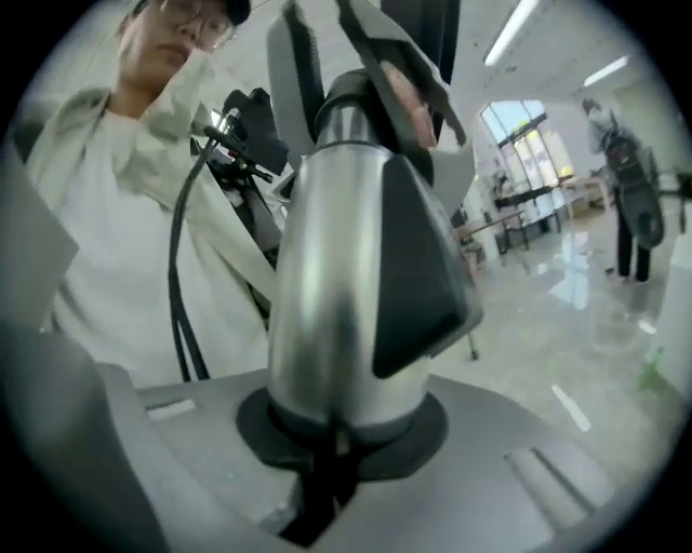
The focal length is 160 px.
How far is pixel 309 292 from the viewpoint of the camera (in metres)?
0.074

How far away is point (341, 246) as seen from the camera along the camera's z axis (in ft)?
0.234

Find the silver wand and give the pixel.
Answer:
[330,280]
